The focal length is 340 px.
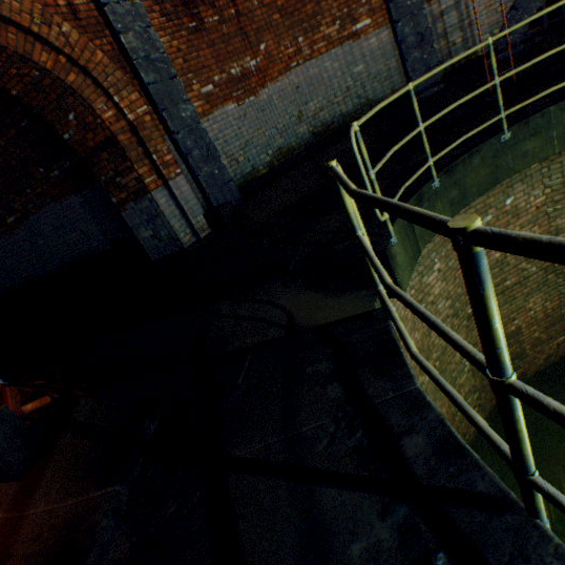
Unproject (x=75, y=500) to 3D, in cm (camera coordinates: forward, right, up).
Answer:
(218, -137, -142)

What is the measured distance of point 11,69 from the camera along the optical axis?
4.16 m

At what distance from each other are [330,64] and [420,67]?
2008 millimetres

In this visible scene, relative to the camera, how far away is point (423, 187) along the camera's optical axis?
4459 millimetres

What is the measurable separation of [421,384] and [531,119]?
414cm

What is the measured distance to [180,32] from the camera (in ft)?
18.5

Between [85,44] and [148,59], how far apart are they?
3.06ft

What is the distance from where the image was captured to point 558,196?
583 centimetres

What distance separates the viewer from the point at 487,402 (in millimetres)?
6916

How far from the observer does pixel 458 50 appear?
7467 mm

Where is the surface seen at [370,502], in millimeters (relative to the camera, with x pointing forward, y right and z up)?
(1583, 391, -993)

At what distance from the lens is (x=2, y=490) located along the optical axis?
2328mm

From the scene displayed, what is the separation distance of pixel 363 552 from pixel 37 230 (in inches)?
353

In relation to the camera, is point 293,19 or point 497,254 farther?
point 293,19

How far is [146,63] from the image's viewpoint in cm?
510

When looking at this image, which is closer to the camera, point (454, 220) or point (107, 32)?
point (454, 220)

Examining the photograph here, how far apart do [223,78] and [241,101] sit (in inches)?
20.2

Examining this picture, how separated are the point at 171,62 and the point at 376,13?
15.2 feet

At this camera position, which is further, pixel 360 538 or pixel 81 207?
pixel 81 207

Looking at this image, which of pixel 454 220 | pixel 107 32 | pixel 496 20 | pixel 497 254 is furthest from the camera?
pixel 496 20

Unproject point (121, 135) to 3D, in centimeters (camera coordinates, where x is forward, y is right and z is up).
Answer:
(501, -251, 228)

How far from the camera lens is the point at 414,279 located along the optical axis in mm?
5053

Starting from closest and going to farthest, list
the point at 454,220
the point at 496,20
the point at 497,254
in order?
the point at 454,220, the point at 497,254, the point at 496,20
